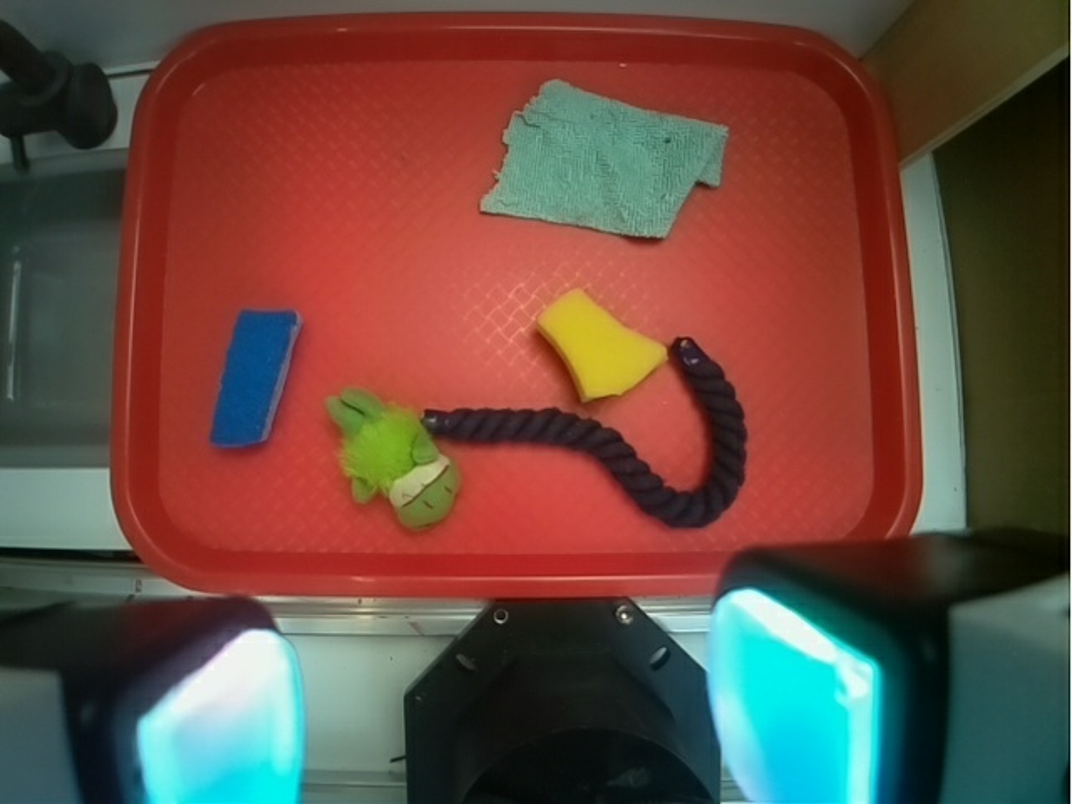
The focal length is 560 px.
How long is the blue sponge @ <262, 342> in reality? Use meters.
0.07 m

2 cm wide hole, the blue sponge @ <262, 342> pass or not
No

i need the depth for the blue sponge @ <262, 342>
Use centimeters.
27 cm

